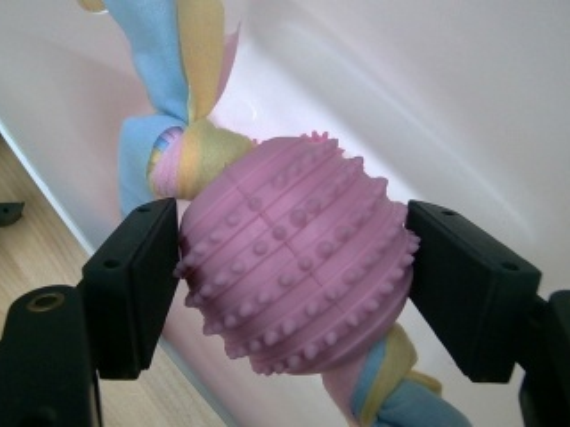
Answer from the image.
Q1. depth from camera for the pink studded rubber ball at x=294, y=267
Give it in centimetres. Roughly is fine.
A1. Looking through the camera, the pink studded rubber ball at x=294, y=267 is about 8 centimetres away.

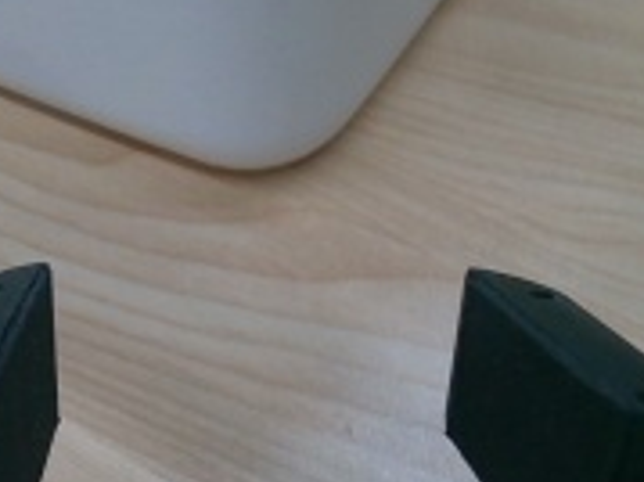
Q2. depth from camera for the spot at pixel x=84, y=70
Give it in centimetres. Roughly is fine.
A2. Looking through the camera, the spot at pixel x=84, y=70 is about 21 centimetres away.

